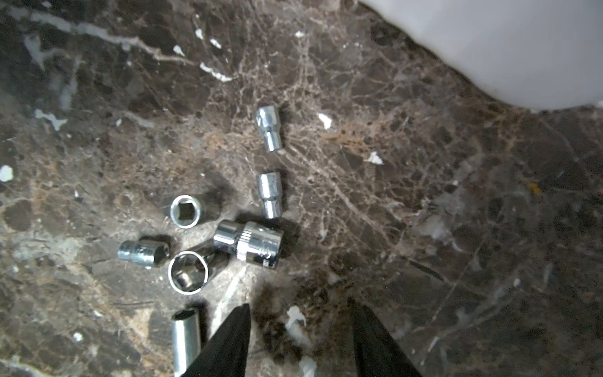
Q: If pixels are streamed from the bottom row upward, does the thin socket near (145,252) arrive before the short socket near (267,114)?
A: Yes
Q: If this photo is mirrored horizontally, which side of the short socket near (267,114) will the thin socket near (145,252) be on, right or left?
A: Right
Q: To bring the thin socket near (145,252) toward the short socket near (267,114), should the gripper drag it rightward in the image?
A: Yes
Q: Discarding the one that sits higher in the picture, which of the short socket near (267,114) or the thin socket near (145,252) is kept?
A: The thin socket
